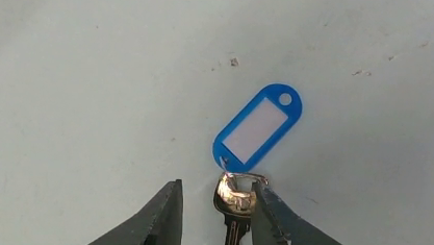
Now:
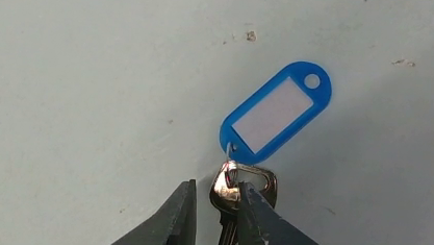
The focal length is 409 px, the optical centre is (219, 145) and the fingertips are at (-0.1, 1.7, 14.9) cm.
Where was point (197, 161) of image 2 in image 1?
[197, 171]
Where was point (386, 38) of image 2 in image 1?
[345, 55]
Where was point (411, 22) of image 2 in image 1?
[364, 40]
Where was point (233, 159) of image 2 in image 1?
[226, 169]
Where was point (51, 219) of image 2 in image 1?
[77, 233]
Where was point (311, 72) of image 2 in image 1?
[284, 91]
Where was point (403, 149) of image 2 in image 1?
[368, 147]
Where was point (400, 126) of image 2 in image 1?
[363, 128]
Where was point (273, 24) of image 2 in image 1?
[251, 51]
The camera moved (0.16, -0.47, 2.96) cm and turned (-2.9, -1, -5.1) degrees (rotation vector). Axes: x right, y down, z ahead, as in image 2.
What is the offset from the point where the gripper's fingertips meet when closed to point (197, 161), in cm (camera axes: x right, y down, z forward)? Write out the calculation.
Same point in image 1: (197, 171)
Lens distortion: small
Corrected for the turn = (197, 171) rotated by (2.9, 1, 5.1) degrees = (203, 149)
Shift in y = 149 - 161 = -12 px
Pixels from centre = 149 - 145 = 4 px
Depth = (focal length * move down - pixels from centre * move ahead) / shift = (409 * (-0.47) - 4 * 2.96) / (-12) = (-192.23 - 11.84) / (-12) = -204.07 / (-12) = 17.0 cm
Right of the camera = (x - centre x) * depth / focal length = (197 - 219) * 17.0 / 409 = -0.9 cm
Down from the camera = (y - centre y) * depth / focal length = (161 - 145) * 17.0 / 409 = 0.7 cm
Offset = (right, down, depth) - fingertips = (-0.9, 0.7, 17.0) - (-0.1, 1.7, 14.9) = (-0.8, -1.0, 2.1) cm
Would the fingertips close on that exact spot? no
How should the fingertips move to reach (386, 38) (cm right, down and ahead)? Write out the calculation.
Same point in image 1: (345, 55)
Lens distortion: small
Corrected for the turn = (345, 55) rotated by (2.9, 1, 5.1) degrees = (363, 45)
Shift in x = 363 - 386 = -23 px
Pixels from centre = 363 - 219 = 144 px
Depth = (focal length * move right - pixels from centre * move ahead) / shift = (409 * 0.16 - 144 * 2.96) / (-23) = (65.44 - 426.24) / (-23) = -360.8 / (-23) = 15.7 cm
Right of the camera = (x - centre x) * depth / focal length = (386 - 219) * 15.7 / 409 = 6.4 cm
Down from the camera = (y - centre y) * depth / focal length = (38 - 145) * 15.7 / 409 = -4.1 cm
Offset = (right, down, depth) - fingertips = (6.4, -4.1, 15.7) - (-0.1, 1.7, 14.9) = (6.5, -5.8, 0.8) cm
Would the fingertips close on that exact spot? no
